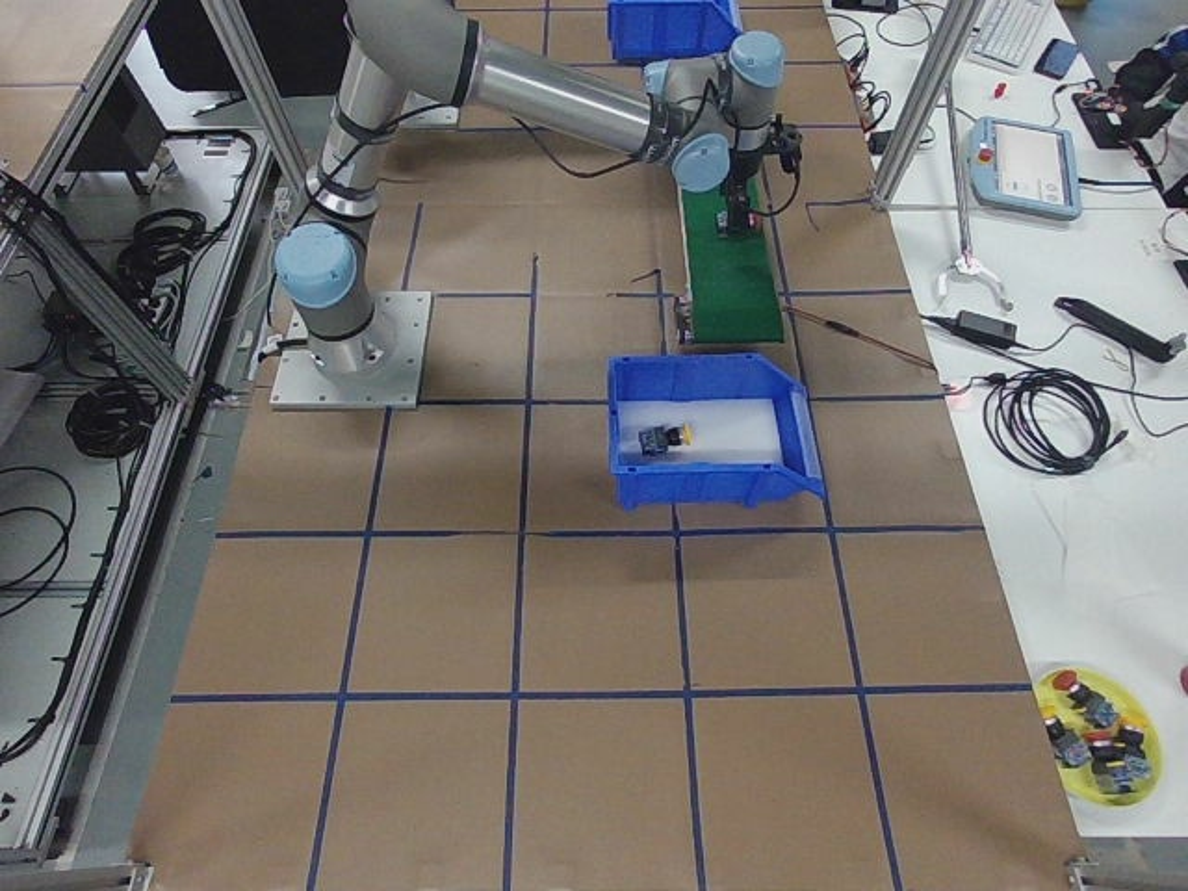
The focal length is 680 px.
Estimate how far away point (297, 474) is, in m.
1.11
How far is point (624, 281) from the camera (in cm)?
131.0
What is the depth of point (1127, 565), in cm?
109.6
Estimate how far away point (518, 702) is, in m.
0.94
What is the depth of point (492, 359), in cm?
122.4
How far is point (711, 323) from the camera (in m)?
1.17
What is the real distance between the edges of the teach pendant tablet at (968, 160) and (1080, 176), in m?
0.24
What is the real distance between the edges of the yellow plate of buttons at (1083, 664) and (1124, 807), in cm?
18.3
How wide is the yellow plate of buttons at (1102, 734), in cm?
18.3
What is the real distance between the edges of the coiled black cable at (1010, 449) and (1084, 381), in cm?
21.4
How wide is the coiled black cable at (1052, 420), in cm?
20.6
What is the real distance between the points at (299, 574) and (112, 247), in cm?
186.5
